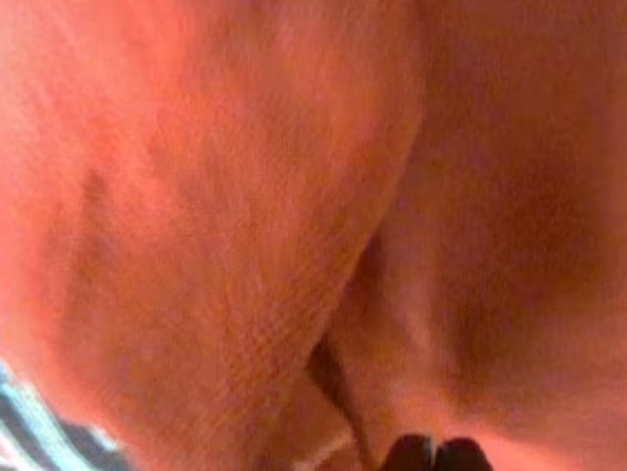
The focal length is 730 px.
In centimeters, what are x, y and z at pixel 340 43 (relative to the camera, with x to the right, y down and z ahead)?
(0.4, -2.6, 10.0)

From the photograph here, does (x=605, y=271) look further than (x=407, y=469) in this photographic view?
Yes

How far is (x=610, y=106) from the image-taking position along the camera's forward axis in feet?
0.315

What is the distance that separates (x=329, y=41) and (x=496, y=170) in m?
0.031

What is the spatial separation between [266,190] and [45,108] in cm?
3.3

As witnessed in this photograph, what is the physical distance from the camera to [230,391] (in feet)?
0.362

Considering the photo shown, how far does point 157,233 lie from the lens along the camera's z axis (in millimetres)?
107

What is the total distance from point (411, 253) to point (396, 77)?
2.7cm

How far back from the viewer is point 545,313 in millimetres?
109

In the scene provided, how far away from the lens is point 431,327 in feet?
0.377

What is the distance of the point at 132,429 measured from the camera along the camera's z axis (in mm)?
113

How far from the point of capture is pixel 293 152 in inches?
4.06

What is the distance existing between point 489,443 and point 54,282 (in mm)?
72

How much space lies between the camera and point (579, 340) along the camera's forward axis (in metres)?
0.108

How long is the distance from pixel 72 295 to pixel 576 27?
0.266ft

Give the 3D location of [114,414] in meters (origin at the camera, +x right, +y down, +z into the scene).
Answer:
(-0.028, 0.026, 0.113)

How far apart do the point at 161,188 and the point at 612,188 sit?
64 mm

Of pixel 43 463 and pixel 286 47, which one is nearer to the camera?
pixel 286 47

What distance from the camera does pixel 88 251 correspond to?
11.0cm

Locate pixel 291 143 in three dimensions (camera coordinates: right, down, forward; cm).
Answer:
(-0.3, -1.3, 10.3)

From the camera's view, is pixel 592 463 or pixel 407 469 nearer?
pixel 407 469
